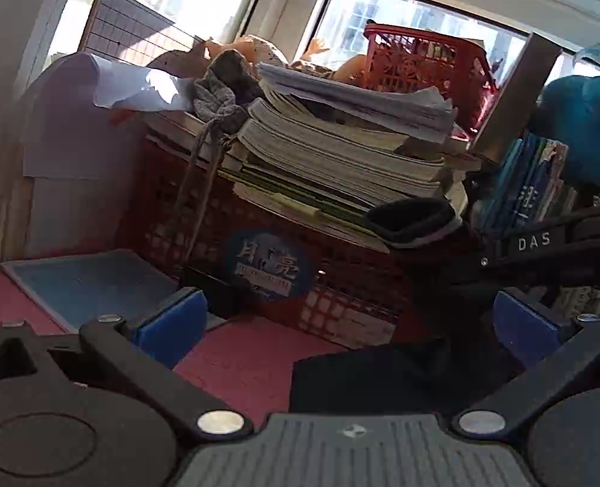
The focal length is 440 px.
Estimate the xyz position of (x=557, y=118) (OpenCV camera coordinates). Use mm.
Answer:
(294, -138, 433)

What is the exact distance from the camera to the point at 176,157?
490 millimetres

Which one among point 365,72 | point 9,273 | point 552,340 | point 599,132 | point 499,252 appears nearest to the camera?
point 552,340

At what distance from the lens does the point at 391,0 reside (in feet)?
2.18

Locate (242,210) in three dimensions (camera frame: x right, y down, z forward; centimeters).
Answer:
(-6.4, -3.6, 48.9)

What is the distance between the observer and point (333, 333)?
1.564 ft

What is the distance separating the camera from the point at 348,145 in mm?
418

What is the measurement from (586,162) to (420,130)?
0.21 m

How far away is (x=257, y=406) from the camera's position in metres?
0.33

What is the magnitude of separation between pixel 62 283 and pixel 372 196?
0.30 meters

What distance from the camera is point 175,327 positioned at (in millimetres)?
117

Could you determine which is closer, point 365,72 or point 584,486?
point 584,486

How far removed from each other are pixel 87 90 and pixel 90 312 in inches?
8.24

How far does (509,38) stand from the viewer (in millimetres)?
595

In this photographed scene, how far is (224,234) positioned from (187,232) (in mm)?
45

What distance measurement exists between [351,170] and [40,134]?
0.977ft

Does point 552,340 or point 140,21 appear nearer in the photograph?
point 552,340

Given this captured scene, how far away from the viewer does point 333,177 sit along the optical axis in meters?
0.42

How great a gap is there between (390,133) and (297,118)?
9.8 cm

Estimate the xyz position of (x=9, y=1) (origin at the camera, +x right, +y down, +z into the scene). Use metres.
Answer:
(-0.232, -0.172, 0.250)

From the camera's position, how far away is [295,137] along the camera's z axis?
0.43 m

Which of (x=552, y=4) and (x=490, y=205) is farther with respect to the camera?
(x=552, y=4)

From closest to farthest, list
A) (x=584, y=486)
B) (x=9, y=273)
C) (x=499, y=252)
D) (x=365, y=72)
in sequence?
(x=584, y=486) → (x=499, y=252) → (x=9, y=273) → (x=365, y=72)
